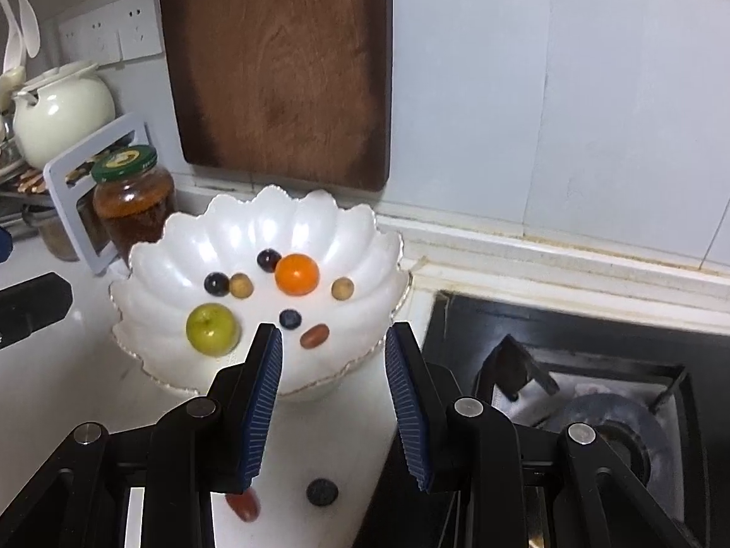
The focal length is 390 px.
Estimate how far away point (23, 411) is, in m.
0.269
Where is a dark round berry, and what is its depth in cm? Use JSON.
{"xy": [322, 491], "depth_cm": 22.4}
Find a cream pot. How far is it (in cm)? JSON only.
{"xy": [66, 103], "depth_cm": 38.6}
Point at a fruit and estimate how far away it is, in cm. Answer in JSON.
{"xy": [213, 328], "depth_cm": 31.2}
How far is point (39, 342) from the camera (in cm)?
34.8
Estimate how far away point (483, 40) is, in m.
0.302
